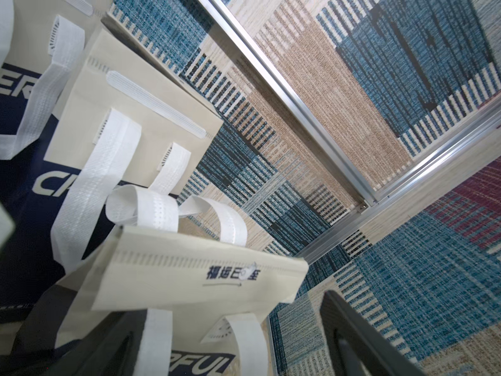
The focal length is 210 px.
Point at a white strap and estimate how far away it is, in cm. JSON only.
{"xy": [100, 176], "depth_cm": 15.2}
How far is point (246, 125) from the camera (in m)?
0.514
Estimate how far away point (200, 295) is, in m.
0.102
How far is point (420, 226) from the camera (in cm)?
46.2
